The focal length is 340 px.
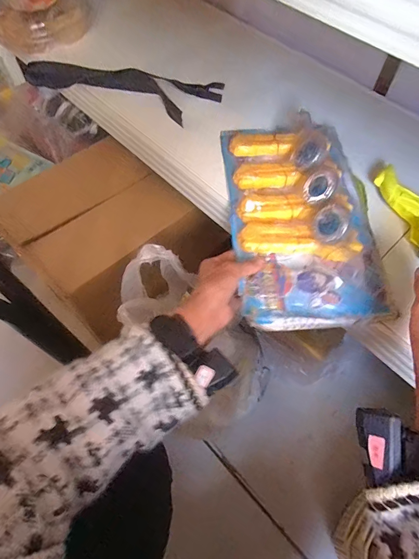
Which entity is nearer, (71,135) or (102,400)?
(102,400)

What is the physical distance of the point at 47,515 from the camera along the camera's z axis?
26.3 centimetres

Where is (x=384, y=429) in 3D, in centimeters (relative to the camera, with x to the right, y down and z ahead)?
(14.6, 12.5, 28.5)

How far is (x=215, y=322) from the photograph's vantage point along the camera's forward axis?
371mm

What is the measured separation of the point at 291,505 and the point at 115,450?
0.462 metres

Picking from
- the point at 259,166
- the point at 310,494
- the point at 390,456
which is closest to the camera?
the point at 390,456

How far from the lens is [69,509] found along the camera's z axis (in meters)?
0.282

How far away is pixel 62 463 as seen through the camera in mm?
278

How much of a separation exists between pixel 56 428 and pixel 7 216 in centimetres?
43.1

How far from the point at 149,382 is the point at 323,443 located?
0.466 meters

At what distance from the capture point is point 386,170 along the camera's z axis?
48.3 centimetres

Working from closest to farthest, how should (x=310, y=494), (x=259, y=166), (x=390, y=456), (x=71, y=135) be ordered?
(x=390, y=456)
(x=259, y=166)
(x=310, y=494)
(x=71, y=135)

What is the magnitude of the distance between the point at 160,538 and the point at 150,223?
549mm

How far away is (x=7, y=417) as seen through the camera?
271mm

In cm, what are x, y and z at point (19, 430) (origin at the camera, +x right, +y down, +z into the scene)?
(-14.8, 11.8, 26.7)

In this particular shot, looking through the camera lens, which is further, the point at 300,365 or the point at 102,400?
the point at 300,365

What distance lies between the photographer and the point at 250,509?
0.608m

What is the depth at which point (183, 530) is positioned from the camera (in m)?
0.581

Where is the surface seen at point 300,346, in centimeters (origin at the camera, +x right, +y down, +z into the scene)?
(16.1, 11.8, 60.6)

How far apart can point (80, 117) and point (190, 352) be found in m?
0.595

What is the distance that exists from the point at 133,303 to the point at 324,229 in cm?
25.1

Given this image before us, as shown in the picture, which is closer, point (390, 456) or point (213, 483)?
point (390, 456)

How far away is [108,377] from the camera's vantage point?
1.019 feet
